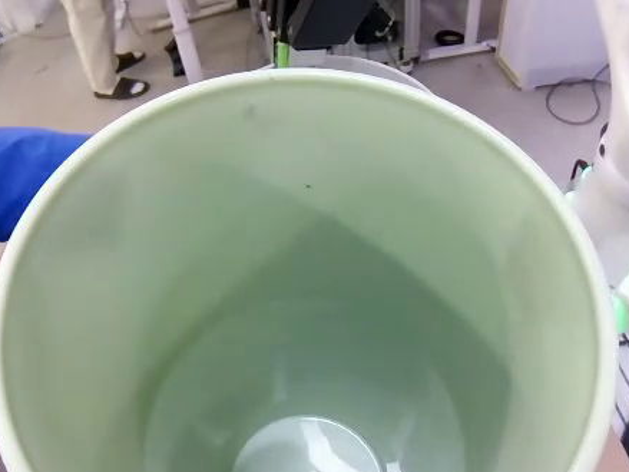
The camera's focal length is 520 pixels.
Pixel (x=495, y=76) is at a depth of 2.097 m.
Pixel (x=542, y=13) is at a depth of 1.703 m.
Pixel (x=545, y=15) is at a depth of 1.712 m.
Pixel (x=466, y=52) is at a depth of 2.194 m.
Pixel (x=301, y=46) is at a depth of 0.220 m.
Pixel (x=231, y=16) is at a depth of 2.572 m.
